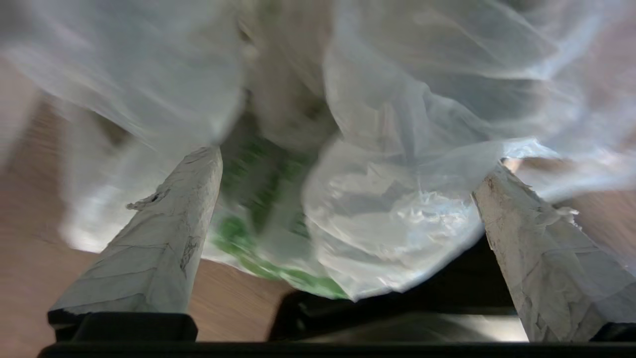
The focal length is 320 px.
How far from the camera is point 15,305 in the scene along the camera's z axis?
104.9 centimetres

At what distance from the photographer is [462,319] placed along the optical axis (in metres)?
0.34

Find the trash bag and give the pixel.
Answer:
[392,223]
